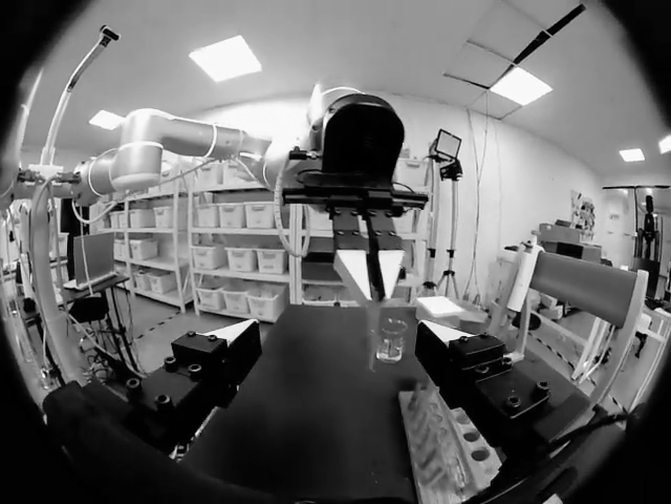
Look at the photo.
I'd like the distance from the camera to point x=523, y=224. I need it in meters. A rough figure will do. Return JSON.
{"estimate_m": 2.3}
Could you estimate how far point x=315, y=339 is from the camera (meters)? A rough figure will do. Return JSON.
{"estimate_m": 0.5}
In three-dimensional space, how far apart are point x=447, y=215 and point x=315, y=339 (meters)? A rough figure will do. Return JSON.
{"estimate_m": 2.3}
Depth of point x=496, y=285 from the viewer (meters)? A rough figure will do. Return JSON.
{"estimate_m": 2.3}
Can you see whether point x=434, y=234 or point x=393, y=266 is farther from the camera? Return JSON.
{"estimate": "point x=434, y=234"}
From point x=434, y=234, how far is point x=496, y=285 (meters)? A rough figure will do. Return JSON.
{"estimate_m": 1.5}
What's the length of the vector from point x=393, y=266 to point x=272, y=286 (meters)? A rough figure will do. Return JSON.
{"estimate_m": 2.2}
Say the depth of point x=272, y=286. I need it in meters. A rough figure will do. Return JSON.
{"estimate_m": 2.2}
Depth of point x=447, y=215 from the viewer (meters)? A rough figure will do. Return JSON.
{"estimate_m": 2.3}
